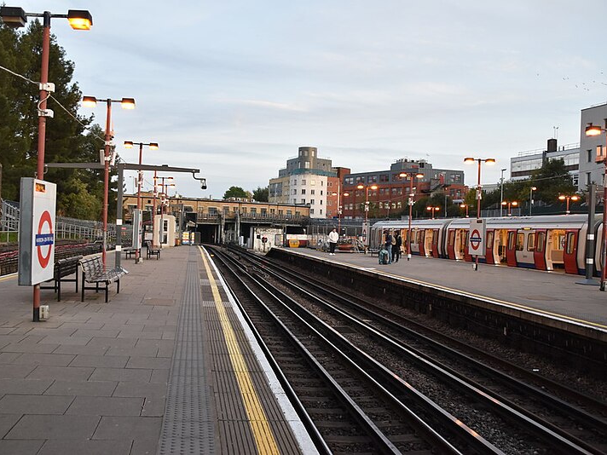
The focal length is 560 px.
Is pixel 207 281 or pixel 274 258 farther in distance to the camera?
pixel 274 258

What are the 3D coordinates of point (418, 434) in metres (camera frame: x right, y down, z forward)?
(1.46, 2.64, 7.20)

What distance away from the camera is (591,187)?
1978 centimetres

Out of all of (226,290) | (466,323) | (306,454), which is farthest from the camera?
(226,290)

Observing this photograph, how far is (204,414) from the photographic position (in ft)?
19.3

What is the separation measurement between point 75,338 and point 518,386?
7.51 meters

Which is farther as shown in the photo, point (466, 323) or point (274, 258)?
point (274, 258)

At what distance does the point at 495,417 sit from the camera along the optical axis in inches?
324

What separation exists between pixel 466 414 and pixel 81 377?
538 cm

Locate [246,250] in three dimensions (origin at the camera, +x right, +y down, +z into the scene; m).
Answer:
(-6.98, 2.78, 69.04)

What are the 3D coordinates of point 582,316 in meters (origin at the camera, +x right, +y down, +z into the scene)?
(6.05, 1.93, 12.26)

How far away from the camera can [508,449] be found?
274 inches

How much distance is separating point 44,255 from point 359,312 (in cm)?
1149

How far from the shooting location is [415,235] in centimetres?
4397

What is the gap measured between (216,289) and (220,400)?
488 inches

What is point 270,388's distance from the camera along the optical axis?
708 cm

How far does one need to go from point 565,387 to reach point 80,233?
5302cm

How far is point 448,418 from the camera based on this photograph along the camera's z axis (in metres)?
7.40

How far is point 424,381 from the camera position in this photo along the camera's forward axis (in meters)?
10.1

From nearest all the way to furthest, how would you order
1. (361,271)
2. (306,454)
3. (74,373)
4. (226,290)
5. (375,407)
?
(306,454), (74,373), (375,407), (226,290), (361,271)

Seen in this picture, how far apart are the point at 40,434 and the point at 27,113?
40.2 m

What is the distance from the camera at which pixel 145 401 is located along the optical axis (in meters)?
6.11

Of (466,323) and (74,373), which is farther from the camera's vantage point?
(466,323)
